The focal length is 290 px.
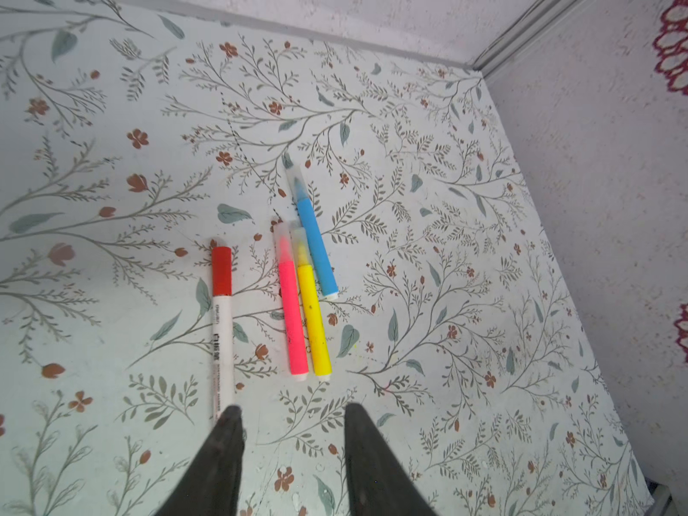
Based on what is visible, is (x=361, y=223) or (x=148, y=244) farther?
(x=361, y=223)

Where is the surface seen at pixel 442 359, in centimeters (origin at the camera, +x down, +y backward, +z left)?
(10.9, -35.6, -10.9)

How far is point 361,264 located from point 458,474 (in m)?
0.229

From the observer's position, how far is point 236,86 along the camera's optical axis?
0.291 meters

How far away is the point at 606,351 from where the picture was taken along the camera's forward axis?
57.9 centimetres

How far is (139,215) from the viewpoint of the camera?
211 mm

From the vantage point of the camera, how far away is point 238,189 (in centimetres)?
26.4

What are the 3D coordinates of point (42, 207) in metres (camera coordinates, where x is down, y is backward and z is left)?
(-0.034, -0.176, 0.218)

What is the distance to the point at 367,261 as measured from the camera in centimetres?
33.0

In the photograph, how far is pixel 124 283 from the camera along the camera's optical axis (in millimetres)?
195

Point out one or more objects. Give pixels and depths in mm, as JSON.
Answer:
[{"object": "pink pen", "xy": [291, 313], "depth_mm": 254}, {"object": "blue pen", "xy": [317, 245], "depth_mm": 287}, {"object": "white pen", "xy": [222, 330], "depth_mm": 225}]

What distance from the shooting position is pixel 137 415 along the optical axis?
7.20 inches

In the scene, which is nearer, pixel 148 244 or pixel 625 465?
pixel 148 244

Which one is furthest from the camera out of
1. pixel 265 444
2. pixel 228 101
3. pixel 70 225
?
pixel 228 101

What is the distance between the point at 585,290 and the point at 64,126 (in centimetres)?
76.5

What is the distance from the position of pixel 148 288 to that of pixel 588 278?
0.687 m

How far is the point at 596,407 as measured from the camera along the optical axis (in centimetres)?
50.4

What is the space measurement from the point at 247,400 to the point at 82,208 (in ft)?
0.622
